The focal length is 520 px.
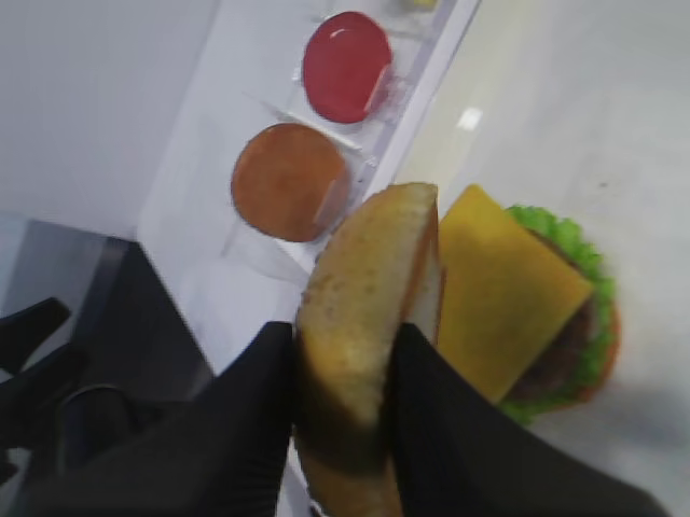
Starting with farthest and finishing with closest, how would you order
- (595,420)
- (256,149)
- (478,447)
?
(256,149)
(595,420)
(478,447)

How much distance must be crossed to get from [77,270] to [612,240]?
2.782 ft

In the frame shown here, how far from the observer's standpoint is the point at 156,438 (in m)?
0.071

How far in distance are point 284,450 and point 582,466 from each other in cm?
6.2

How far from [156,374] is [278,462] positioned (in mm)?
603

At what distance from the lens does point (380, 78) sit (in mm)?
413

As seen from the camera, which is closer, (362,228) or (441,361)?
(441,361)

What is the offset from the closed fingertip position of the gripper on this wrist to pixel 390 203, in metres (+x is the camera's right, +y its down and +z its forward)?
(0.011, -0.035, 0.006)

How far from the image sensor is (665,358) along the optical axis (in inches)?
9.68

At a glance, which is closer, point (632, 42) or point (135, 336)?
point (632, 42)

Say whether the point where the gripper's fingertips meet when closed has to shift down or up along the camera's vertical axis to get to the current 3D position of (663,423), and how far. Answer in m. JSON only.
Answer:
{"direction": "down", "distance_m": 0.057}

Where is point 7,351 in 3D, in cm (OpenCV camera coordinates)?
(-26.6, 8.5, 41.4)

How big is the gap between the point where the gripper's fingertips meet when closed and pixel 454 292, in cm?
17.0

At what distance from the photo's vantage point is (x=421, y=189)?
133mm

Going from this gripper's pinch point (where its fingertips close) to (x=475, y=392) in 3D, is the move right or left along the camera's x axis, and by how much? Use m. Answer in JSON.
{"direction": "right", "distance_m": 0.022}

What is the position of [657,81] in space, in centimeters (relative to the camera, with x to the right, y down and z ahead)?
(16.3, -8.5, 28.0)

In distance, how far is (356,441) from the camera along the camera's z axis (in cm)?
10.5

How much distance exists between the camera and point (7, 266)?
1.108 metres

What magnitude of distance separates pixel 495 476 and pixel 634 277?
239 millimetres

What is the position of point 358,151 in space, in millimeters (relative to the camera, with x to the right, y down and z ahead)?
(9, -78, 448)

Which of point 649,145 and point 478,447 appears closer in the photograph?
point 478,447

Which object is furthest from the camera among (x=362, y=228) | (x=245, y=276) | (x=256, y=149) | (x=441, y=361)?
(x=245, y=276)

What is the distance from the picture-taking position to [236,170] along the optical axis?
1.270 feet

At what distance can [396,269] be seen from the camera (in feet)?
0.375

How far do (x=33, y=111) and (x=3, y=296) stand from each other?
598 millimetres

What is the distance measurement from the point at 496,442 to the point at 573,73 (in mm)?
300

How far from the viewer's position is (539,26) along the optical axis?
0.343m
